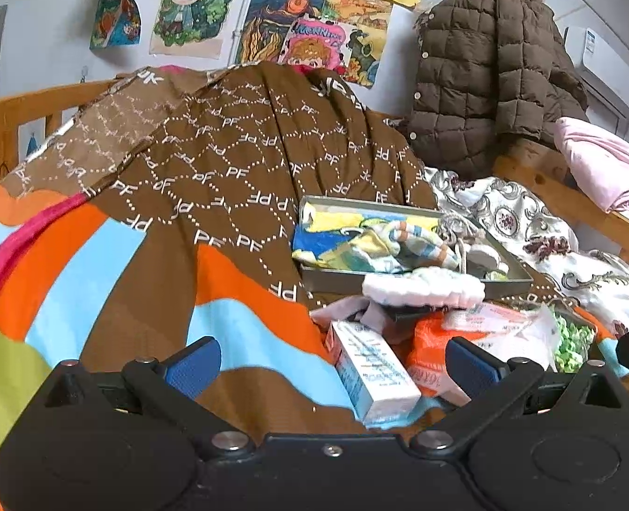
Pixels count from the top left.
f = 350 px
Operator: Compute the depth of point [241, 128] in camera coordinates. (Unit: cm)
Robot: 64.1
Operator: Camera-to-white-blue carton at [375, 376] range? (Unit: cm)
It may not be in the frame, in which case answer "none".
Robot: 30.1
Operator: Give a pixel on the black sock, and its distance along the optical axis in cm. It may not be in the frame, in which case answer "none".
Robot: none
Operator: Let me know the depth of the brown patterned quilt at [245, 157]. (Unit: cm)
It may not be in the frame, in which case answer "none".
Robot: 57.6
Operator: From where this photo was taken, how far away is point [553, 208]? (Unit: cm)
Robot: 67.7
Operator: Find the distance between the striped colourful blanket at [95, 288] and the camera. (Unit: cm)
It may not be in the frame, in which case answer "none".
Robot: 24.8
